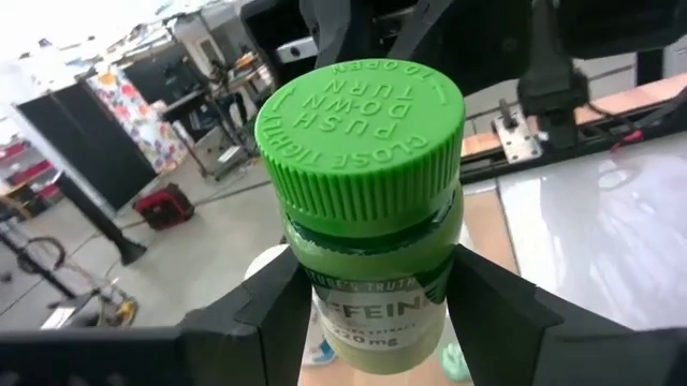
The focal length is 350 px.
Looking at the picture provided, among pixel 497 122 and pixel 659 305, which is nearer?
pixel 659 305

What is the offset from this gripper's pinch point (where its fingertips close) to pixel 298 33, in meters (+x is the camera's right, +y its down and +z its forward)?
(-0.035, -0.105, 0.072)

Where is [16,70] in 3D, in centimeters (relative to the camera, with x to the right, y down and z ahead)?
(-333.9, -127.5, 348.8)

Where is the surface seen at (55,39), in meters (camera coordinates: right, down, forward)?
(-3.118, -1.682, 3.682)

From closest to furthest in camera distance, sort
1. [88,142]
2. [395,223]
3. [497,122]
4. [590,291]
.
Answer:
[395,223]
[590,291]
[497,122]
[88,142]

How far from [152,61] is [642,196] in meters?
3.861

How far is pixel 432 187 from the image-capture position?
67 mm

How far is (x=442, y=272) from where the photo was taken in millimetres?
87

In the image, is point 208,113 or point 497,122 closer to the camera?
point 497,122

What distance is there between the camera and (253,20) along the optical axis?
175 millimetres

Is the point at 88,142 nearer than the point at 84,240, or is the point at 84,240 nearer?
the point at 84,240

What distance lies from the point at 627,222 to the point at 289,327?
479mm

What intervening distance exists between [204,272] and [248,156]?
187.7 cm

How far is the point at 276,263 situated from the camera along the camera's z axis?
88 millimetres

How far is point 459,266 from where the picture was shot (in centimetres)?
8.9

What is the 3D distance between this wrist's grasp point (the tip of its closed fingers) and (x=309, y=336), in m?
0.154

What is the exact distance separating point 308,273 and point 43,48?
5019mm

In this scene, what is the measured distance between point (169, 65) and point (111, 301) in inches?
87.51

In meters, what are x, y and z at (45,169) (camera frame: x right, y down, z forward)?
(-3.321, -0.289, 3.792)

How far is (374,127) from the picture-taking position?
6.8 cm

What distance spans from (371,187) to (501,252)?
0.238m

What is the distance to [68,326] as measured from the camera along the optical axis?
2.394m

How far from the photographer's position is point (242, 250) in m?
2.490

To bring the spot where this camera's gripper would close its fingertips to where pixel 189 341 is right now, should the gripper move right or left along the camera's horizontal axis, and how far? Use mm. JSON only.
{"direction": "left", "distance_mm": 27}

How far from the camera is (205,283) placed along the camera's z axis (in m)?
2.340

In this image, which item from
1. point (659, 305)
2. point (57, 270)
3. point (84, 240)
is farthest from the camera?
point (84, 240)

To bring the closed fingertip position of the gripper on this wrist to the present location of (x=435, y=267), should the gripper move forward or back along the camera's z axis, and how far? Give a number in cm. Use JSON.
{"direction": "back", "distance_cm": 2.6}
